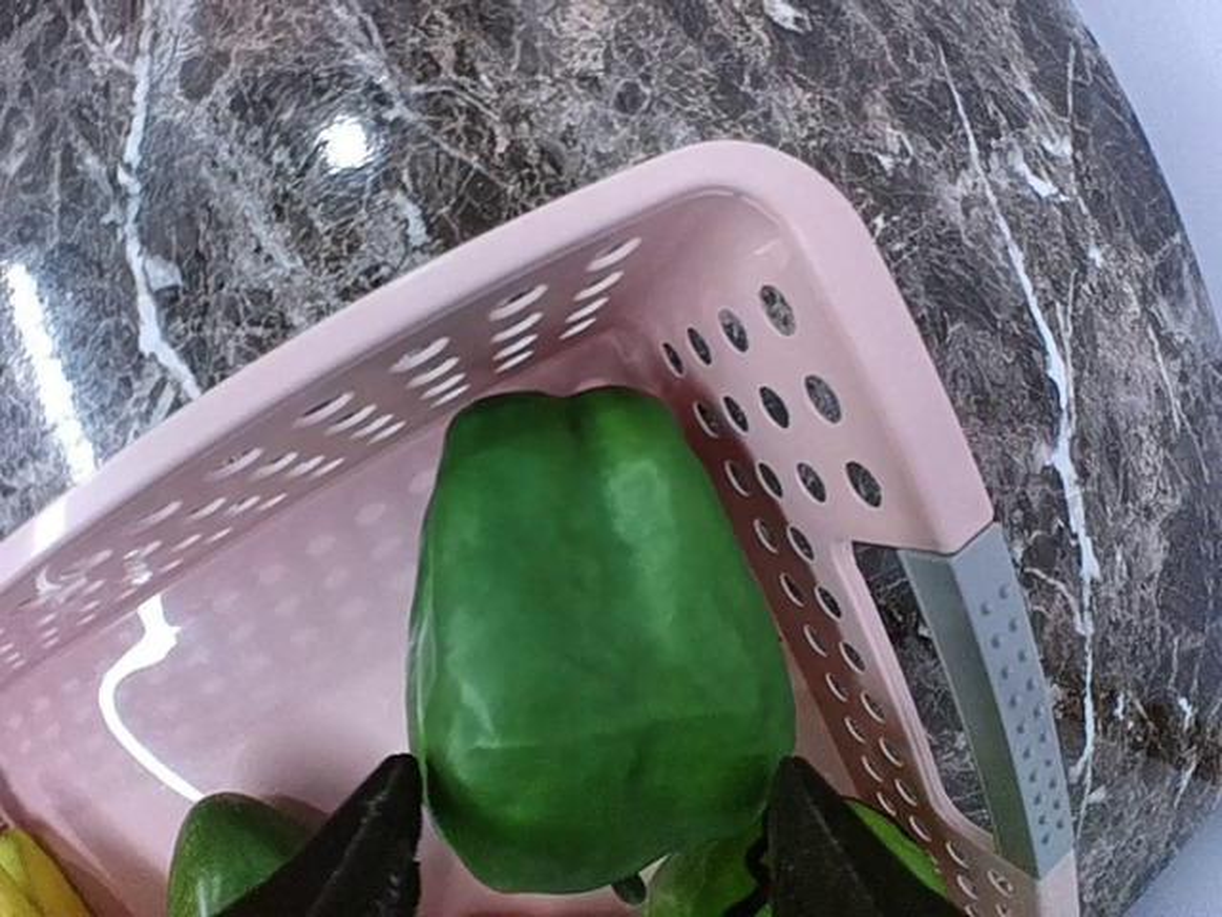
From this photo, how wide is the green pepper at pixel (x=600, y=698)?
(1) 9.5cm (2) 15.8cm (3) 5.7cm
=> 3
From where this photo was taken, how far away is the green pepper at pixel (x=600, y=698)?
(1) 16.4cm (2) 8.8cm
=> 2
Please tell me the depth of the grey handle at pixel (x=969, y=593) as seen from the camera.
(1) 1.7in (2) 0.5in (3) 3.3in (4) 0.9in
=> 3
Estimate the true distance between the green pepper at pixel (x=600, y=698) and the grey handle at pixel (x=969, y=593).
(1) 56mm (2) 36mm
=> 1
